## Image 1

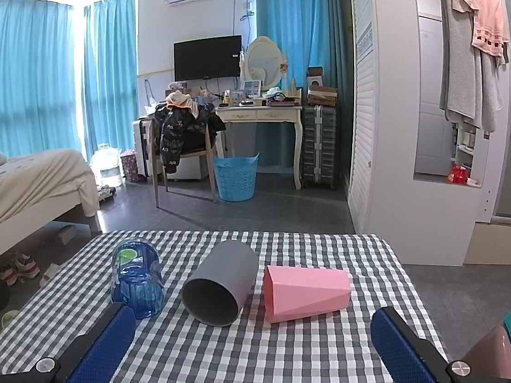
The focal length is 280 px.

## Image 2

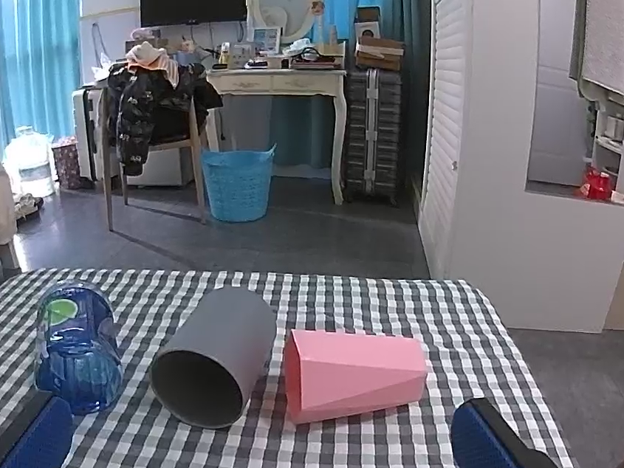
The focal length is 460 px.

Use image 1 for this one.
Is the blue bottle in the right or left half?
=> Left
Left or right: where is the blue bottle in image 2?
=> Left
